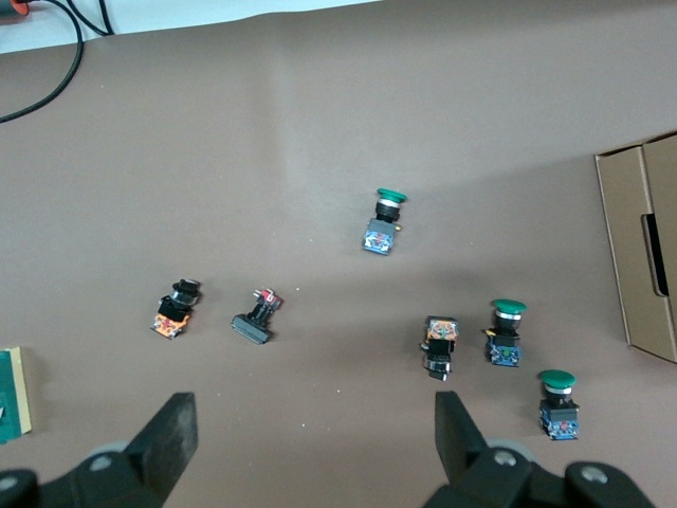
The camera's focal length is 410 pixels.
> Distance of the spot at pixel [514, 435] from camera < 100 centimetres? (Y/N)
Y
> how far the spot at pixel [514, 435] from the spot at pixel [398, 394]
I need it in centimeters.
I get 15.8 centimetres.
> For this image, determine the depth of the spot at pixel [16, 343]. I need it in centimeters.
The camera is 57.3 centimetres from the spot at pixel [16, 343].
> Is the spot at pixel [21, 220] less than 20 centimetres from the camera? (Y/N)
N
> How far away from the viewer does the spot at pixel [300, 392] sit in centimeters?
Roughly 54.5 centimetres.
> Looking at this photo, what's the depth of the spot at pixel [568, 146] in centimeters?
I'd estimate 50.3 centimetres.
> Find the depth of the spot at pixel [640, 316]. I need it in centimeters.
The spot at pixel [640, 316] sits about 47.2 centimetres away.
